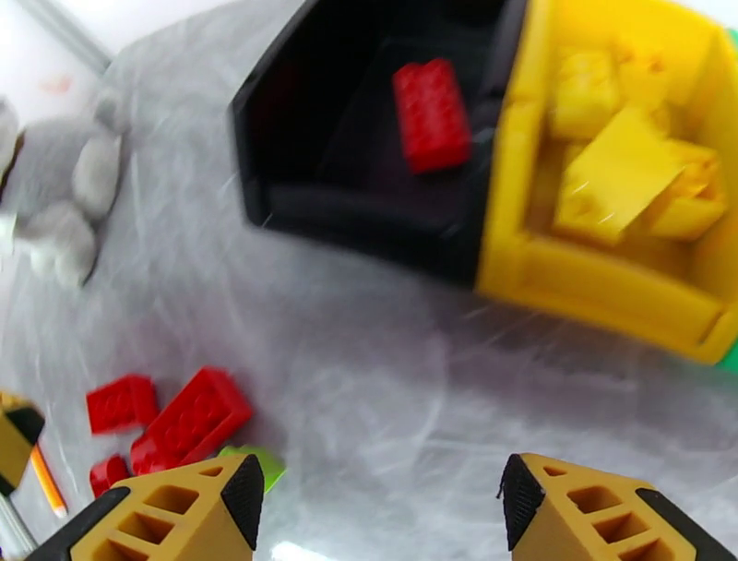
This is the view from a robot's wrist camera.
With zero at the image's left edge, would a horizontal ruler reading at the yellow lego at (585, 90) exceed one at the green lego at (272, 468)? Yes.
Which direction, left or right, would the green lego at (272, 468) travel in this view if relocated farther from the gripper on the same side? Left.
Would moving the gripper left in the camera's view bring it closer to the yellow lego at (585, 90)? No.
Would a gripper starting at the left edge of the image have less or more risk of hitting the yellow bin at (667, 292) than one at the right edge? Less.
